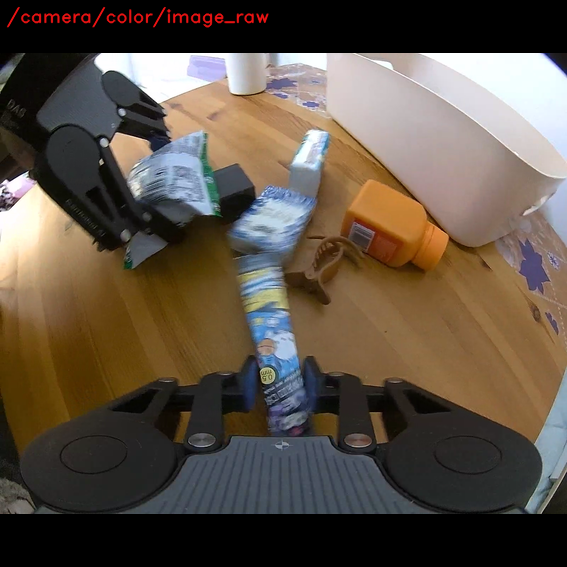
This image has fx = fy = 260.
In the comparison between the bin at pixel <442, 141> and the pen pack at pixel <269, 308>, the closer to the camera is the pen pack.
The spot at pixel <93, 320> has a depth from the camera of 6.5 in.
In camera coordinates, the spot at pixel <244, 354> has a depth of 6.2 in.
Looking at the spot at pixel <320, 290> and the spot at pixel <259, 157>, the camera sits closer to the spot at pixel <320, 290>.
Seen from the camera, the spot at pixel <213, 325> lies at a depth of 6.5 in.
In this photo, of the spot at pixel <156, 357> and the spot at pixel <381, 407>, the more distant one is the spot at pixel <156, 357>.
